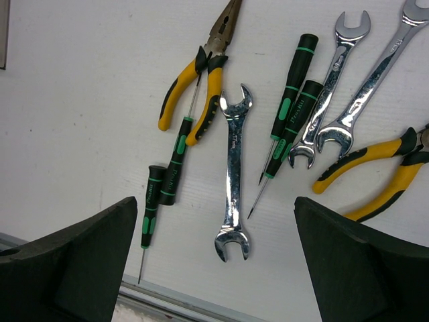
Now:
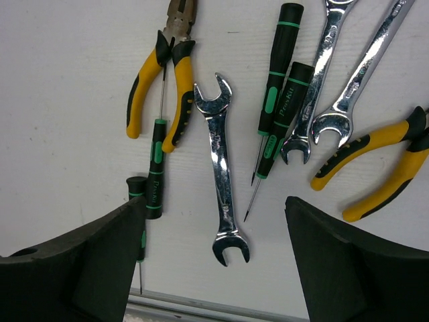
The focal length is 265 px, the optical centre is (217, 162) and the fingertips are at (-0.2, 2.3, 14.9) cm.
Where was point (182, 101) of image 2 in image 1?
[210, 103]
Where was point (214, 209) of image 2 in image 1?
[222, 203]
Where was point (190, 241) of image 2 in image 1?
[195, 232]
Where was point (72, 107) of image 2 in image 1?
[116, 101]
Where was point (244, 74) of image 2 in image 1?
[265, 87]
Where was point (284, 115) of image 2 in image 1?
[294, 122]
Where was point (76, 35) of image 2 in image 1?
[134, 44]
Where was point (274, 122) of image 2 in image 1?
[285, 128]
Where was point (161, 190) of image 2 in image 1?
[178, 179]
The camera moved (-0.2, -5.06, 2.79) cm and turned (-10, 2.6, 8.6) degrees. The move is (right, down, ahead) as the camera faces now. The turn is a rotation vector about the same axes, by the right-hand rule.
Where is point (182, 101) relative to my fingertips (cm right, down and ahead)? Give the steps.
In image 1: (210, 103)
Lens distortion: small
Without the rotation = (210, 103) rotated by (10, -2.6, -8.6) degrees = (184, 55)
Disparity in y = 55 - 101 = -46 px
Pixels from centre = 55 - 162 = -107 px
Depth = (focal length × move down - pixels from centre × move ahead) / disparity = (265 × (-5.06) - (-107) × 2.79) / (-46) = (-1340.9 - (-298.53)) / (-46) = -1042.37 / (-46) = 22.7 cm
Right of the camera = (x - centre x) × depth / focal length = (182 - 217) × 22.7 / 265 = -3.0 cm
Down from the camera = (y - centre y) × depth / focal length = (101 - 162) × 22.7 / 265 = -5.2 cm
From the fingertips = (right, down, depth) - fingertips = (-3.0, -5.2, 22.7) - (-0.2, 2.3, 14.9) = (-2.8, -7.5, 7.8) cm
Would the fingertips close on that exact spot? no
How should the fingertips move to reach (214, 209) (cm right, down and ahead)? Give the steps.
In image 1: (222, 203)
Lens distortion: small
Without the rotation = (222, 203) rotated by (10, -2.6, -8.6) degrees = (213, 156)
Disparity in y = 156 - 209 = -53 px
Pixels from centre = 156 - 162 = -6 px
Depth = (focal length × move down - pixels from centre × move ahead) / disparity = (265 × (-5.06) - (-6) × 2.79) / (-53) = (-1340.9 - (-16.74)) / (-53) = -1324.16 / (-53) = 25.0 cm
Right of the camera = (x - centre x) × depth / focal length = (214 - 217) × 25.0 / 265 = -0.3 cm
Down from the camera = (y - centre y) × depth / focal length = (209 - 162) × 25.0 / 265 = 4.4 cm
From the fingertips = (right, down, depth) - fingertips = (-0.3, 4.4, 25.0) - (-0.2, 2.3, 14.9) = (-0.1, 2.1, 10.1) cm
Would the fingertips close on that exact spot? no
